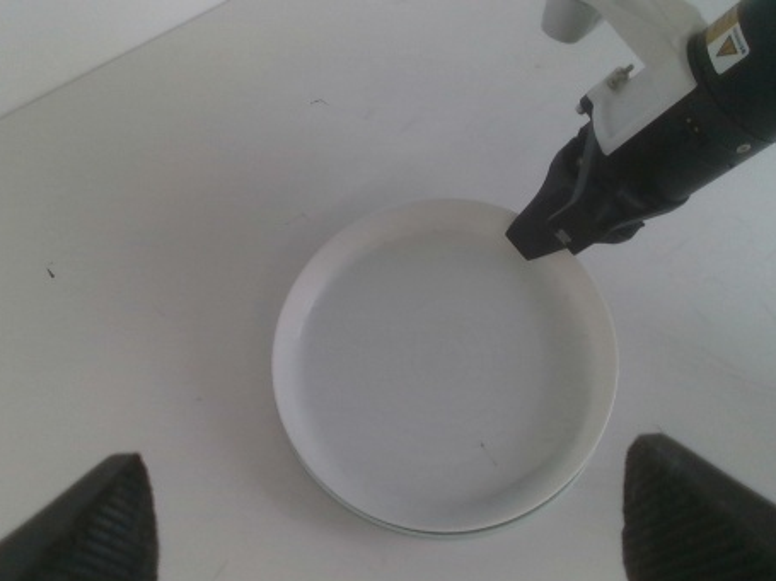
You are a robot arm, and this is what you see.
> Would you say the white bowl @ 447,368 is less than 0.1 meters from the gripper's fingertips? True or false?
false
